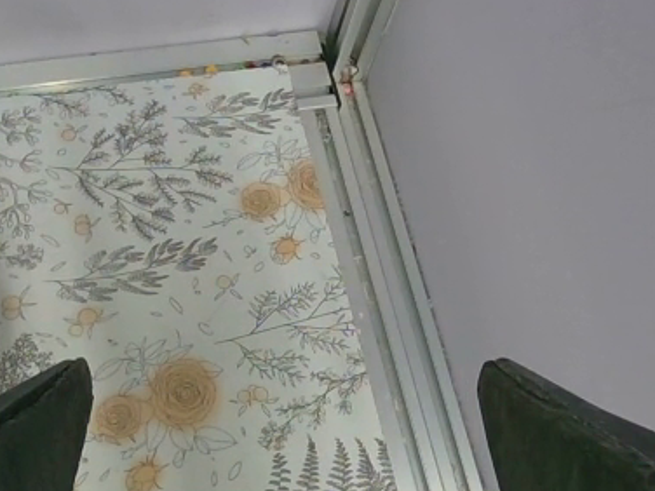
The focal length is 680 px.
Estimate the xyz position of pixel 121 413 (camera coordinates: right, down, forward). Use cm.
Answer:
(-12.6, 10.2, 40.4)

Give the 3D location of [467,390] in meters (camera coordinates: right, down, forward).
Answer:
(0.099, 0.104, 0.485)

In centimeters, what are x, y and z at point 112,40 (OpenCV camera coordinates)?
(-15.8, -14.9, 49.9)

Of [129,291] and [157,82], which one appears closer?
[129,291]

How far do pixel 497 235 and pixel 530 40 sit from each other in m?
0.12

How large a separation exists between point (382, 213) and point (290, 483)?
222mm

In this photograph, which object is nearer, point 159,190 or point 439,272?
point 159,190

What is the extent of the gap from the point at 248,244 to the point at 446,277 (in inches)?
5.66

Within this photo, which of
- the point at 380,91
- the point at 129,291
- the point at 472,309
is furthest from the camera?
the point at 380,91

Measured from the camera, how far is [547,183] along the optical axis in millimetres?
358

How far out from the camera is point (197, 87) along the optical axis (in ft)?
1.63

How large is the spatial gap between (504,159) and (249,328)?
187mm

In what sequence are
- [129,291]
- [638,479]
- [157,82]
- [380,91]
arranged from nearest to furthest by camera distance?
[638,479]
[129,291]
[157,82]
[380,91]

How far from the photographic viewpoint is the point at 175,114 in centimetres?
48.4

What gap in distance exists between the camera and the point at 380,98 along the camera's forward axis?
0.55 meters

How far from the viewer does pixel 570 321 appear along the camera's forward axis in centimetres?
35.6

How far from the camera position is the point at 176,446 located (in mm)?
404

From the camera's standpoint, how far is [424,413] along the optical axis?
0.47m

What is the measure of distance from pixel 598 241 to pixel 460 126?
13.9cm

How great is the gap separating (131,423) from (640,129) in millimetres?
314

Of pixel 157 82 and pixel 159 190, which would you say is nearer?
pixel 159 190

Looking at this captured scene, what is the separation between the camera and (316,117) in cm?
52.3

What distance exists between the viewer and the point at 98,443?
15.55 inches
